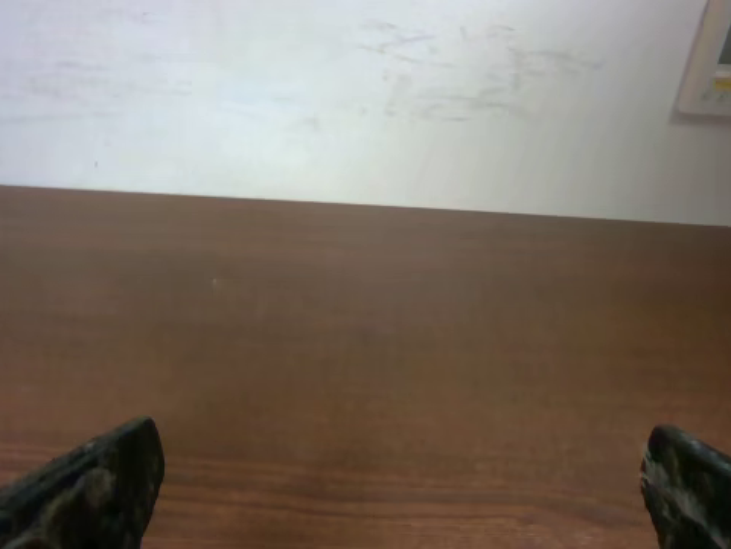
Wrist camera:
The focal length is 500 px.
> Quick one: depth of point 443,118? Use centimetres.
Somewhere near 57.0 centimetres.
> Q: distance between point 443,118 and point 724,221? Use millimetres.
It's about 400 millimetres.
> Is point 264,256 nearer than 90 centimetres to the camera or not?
Yes.
